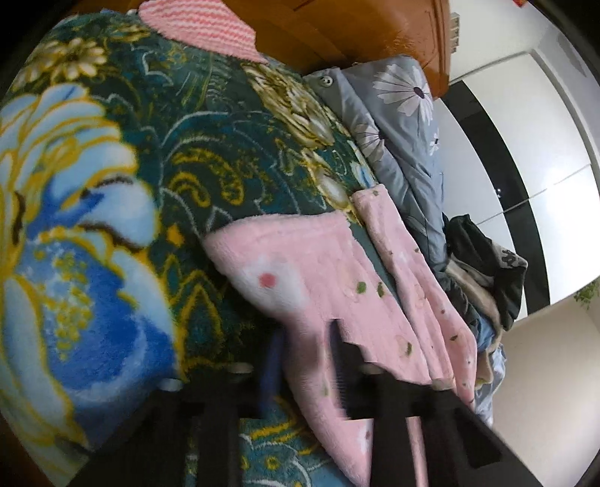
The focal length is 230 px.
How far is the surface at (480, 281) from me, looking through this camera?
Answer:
48.2 cm
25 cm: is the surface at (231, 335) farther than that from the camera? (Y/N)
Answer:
N
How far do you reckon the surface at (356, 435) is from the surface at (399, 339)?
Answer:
13.3 cm
